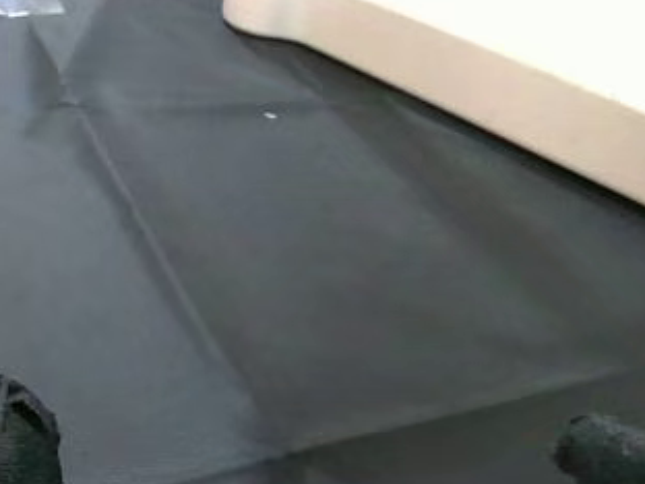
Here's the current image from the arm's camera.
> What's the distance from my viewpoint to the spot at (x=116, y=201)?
About 27.4 cm.
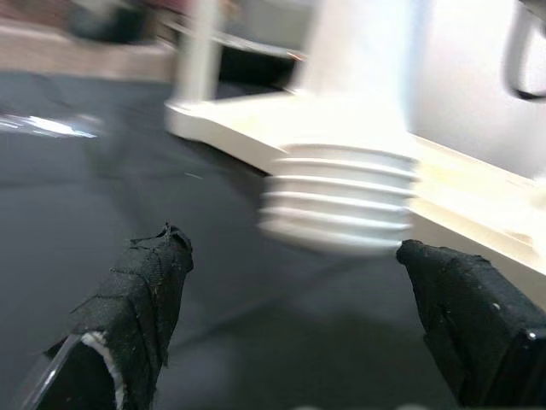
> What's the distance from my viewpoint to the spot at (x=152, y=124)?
About 47.0 cm.
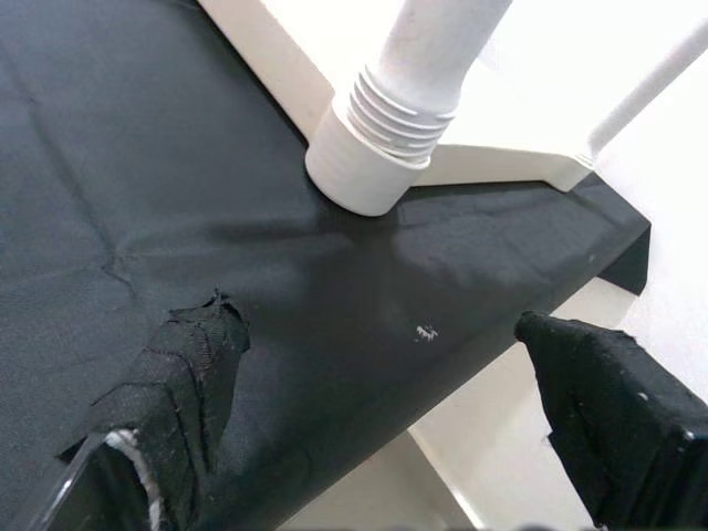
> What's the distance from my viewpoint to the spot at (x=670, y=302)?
About 61.7 cm.
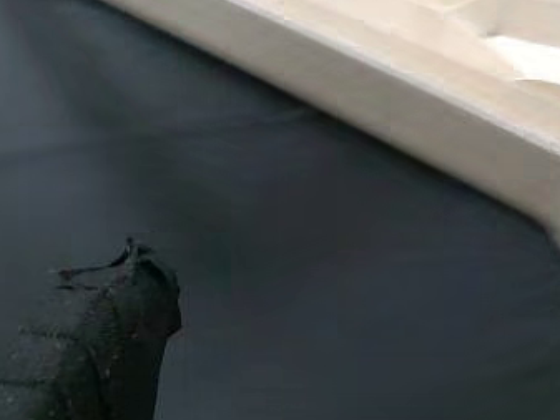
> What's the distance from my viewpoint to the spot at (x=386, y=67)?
About 32.6 cm.
